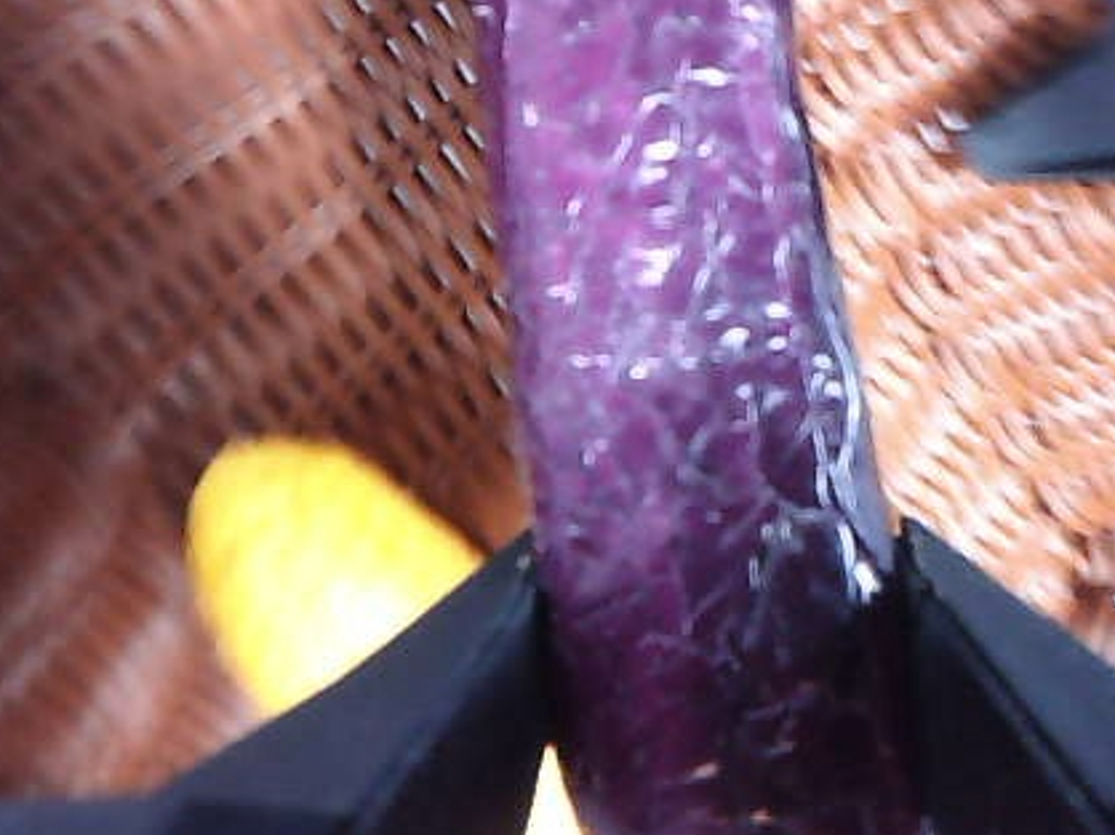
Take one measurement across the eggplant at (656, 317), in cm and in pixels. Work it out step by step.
Physical size ~ 3.0 cm
Edges: (517, 335), (840, 295)
Size in the image = sqrt((840 - 517)**2 + (335 - 295)**2) = 325 px
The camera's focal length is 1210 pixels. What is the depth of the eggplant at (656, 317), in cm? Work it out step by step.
Depth = focal length * physical size / size in the image = 1210 * 3.0 / 325 = 11.2 cm
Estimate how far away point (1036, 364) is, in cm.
25.0
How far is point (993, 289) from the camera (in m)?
0.249
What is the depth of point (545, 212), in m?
0.111
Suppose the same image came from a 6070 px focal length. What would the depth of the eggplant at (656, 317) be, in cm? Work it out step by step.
Depth = focal length * physical size / size in the image = 6070 * 3.0 / 325 = 56.0 cm
